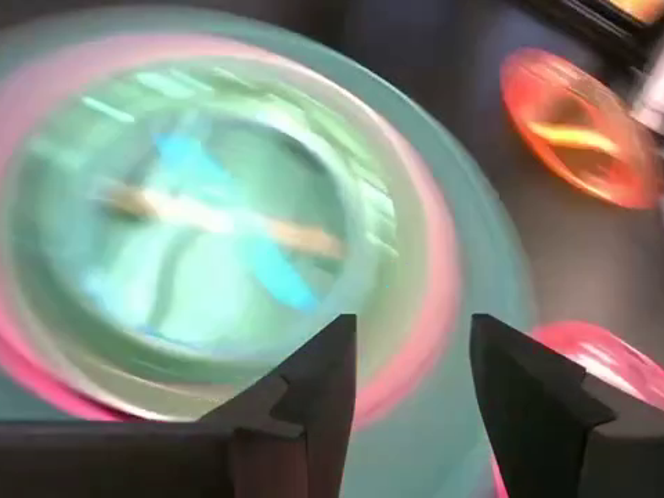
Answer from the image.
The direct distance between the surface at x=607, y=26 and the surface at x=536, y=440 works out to 57.9 cm.
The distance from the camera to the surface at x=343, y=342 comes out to 8.7 cm.
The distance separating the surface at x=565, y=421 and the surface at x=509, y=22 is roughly 48.5 cm.
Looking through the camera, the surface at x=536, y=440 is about 6.9 cm away.
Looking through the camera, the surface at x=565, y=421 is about 6.1 cm away.
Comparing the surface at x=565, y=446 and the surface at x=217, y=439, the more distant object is the surface at x=565, y=446.
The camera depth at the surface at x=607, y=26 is 48.5 cm.
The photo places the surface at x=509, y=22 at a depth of 44.4 cm.
